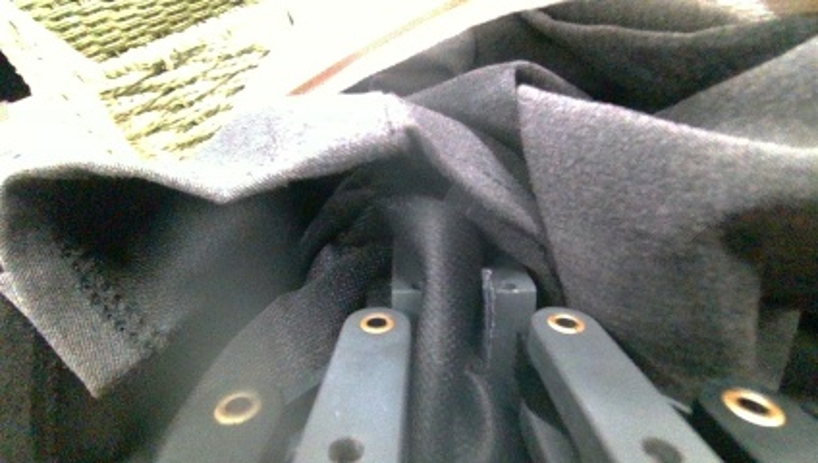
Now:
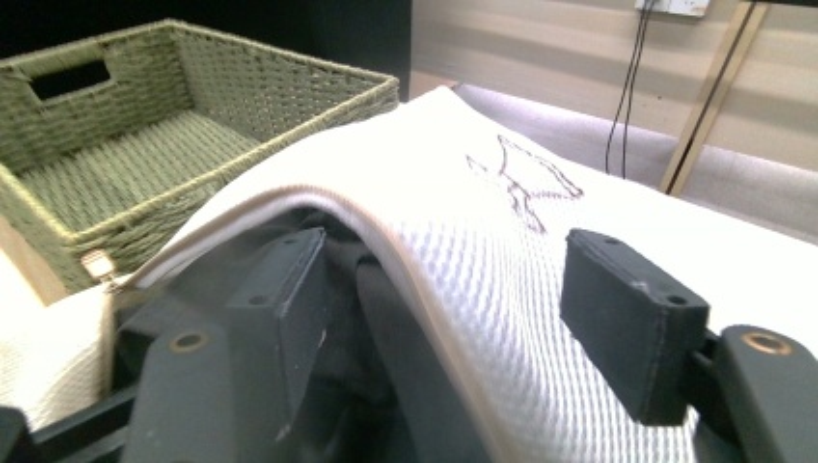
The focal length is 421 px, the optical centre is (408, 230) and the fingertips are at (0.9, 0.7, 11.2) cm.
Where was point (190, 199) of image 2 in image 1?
[243, 37]
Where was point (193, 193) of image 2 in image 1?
[247, 29]
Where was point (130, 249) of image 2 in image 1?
[174, 98]
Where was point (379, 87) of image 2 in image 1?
out of view
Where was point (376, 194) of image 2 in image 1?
out of view
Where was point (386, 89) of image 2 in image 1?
out of view
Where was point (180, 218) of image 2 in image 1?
[234, 64]
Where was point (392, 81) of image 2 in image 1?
out of view
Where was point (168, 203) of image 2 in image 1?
[219, 38]
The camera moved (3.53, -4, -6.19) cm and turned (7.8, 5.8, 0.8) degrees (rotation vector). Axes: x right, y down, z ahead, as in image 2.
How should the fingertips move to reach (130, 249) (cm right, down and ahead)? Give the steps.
Match in image 1: (174, 98)
Lens distortion: small
Corrected for the turn = (174, 98) rotated by (-7.8, -5.8, -0.8) degrees = (122, 156)
Disparity in y = 156 − 249 = -93 px
Pixels from centre = 156 − 230 = -74 px
Depth = (focal length × move down − pixels from centre × move ahead) ÷ disparity = (421 × (-4) − (-74) × (-6.19)) ÷ (-93) = (-1684 − 458.06) ÷ (-93) = -2142.06 ÷ (-93) = 23.0 cm
Right of the camera ≈ -15.4 cm
Down from the camera ≈ 1.0 cm
From the fingertips = (right, down, depth) − fingertips = (-15.4, 1.0, 23.0) − (0.9, 0.7, 11.2) = (-16.3, 0.3, 11.8) cm
Is that point where the fingertips would close? no
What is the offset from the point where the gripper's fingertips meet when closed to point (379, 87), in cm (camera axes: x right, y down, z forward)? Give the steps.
Match in image 1: out of view, so can't triangulate
Depth by eye ≈ 34.0 cm
Right of the camera = (x − centre x) × depth ÷ focal length = (379 − 408) × 34.0 ÷ 421 = -2.3 cm
Down from the camera = (y − centre y) × depth ÷ focal length = (87 − 230) × 34.0 ÷ 421 = -11.5 cm
From the fingertips = (right, down, depth) − fingertips = (-2.3, -11.5, 34.0) − (0.9, 0.7, 11.2) = (-3.2, -12.2, 22.8) cm
Is that point where the fingertips would close? no
